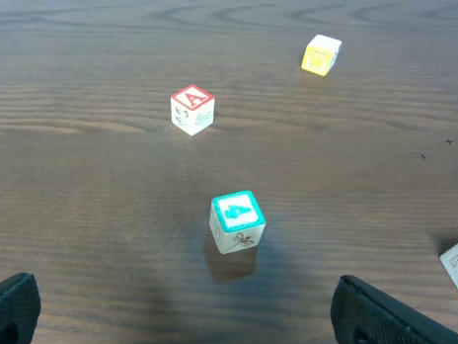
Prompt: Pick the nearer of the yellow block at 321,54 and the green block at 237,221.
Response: the green block

